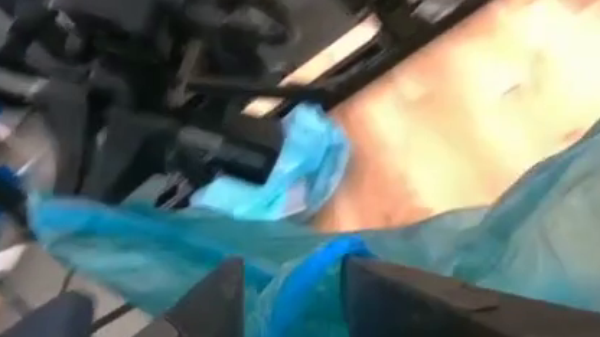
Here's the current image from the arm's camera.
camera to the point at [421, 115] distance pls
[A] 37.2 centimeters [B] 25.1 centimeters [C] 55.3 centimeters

C

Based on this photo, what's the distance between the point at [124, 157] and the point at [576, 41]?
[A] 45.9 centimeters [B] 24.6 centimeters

A

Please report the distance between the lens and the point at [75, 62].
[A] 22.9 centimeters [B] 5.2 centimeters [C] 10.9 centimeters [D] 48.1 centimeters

A

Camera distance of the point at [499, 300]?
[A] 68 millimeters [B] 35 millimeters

A

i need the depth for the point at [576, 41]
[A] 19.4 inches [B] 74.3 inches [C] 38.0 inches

A

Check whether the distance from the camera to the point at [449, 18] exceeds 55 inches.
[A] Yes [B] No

B

